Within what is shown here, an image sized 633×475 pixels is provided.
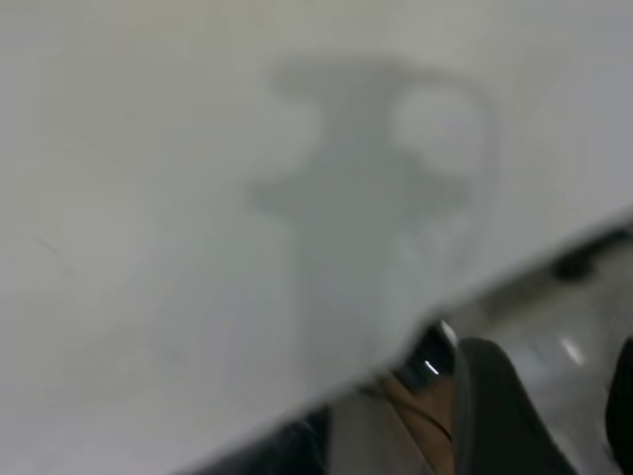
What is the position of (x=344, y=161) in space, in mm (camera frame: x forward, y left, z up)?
(457, -16, 63)

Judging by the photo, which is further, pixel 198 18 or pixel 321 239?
pixel 321 239

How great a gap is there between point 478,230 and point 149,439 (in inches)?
13.12

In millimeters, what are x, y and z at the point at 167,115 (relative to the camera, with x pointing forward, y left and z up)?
(457, 117, 97)

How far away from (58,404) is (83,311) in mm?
92

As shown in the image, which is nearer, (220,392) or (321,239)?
(321,239)

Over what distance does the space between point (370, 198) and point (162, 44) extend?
0.189 meters

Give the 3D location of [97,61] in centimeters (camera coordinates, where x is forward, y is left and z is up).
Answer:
(45.0, 16.6, 13.5)

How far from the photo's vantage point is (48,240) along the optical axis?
48.9 cm

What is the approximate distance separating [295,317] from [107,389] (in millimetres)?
177

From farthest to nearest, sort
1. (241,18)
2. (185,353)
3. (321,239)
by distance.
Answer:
(185,353) > (321,239) > (241,18)

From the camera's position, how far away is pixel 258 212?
472 millimetres

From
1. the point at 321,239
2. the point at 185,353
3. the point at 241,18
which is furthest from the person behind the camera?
the point at 185,353

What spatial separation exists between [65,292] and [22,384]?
3.84 inches

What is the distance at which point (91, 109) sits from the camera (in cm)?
45.9

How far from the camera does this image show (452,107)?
441mm

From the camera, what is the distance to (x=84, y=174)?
0.473m

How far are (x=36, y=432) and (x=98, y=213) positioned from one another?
21.3 centimetres

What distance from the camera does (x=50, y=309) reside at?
50.6 centimetres

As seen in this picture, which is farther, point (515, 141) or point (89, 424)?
point (89, 424)

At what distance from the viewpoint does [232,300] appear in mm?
494

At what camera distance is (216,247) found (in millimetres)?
482

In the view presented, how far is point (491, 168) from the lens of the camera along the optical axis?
451mm
